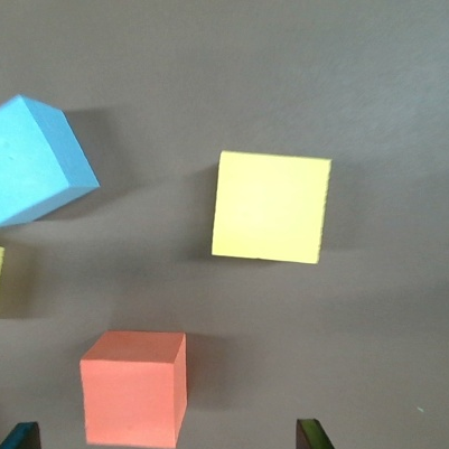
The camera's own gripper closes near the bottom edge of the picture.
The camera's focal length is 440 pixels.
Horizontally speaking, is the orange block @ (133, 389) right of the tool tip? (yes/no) No
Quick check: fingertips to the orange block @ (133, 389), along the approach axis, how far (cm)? The orange block @ (133, 389): 11.1 cm.
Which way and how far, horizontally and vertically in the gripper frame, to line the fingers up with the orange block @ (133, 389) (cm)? Go 2.9 cm left and 2.9 cm down.
